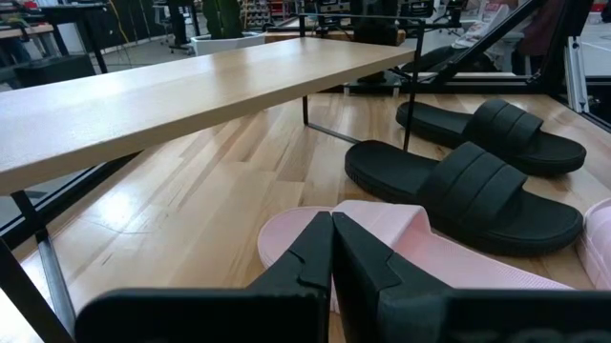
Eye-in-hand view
Scanning the image from right to left, would you reach the black slide at pixel [510, 223] after or before the gripper?

before

Is a right pan the correct fix for the black slide at pixel [510, 223] being off-centre?

yes

